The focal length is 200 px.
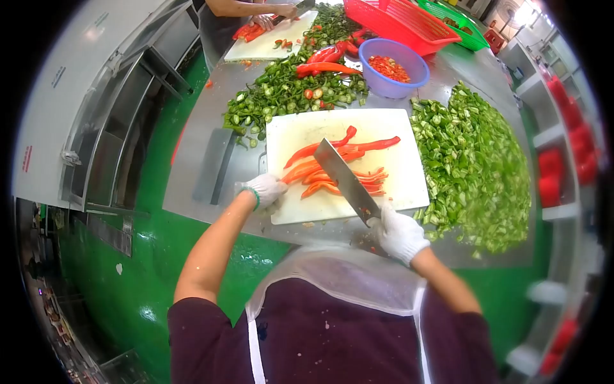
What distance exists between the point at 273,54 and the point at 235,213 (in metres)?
0.651

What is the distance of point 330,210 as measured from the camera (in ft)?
1.616

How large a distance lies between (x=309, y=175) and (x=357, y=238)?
204 mm

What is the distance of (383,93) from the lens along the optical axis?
0.552 metres

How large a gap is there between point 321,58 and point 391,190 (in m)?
0.492

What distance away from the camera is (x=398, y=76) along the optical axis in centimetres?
55.7

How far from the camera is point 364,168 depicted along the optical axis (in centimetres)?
50.7

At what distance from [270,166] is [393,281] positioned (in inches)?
16.10

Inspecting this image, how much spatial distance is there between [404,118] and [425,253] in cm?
42.8

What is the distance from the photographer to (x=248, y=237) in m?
1.423

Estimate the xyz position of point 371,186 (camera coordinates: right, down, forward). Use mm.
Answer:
(151, -35, 479)

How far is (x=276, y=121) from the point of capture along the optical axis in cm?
53.3

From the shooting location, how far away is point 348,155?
494mm

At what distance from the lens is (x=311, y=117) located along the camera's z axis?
53.0cm

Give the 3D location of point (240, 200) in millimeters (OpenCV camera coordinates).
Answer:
(-127, 0, 332)

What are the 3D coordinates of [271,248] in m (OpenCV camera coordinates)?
(-0.290, 0.344, 1.362)

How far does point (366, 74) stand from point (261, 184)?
48.5 centimetres

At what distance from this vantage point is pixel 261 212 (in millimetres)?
396
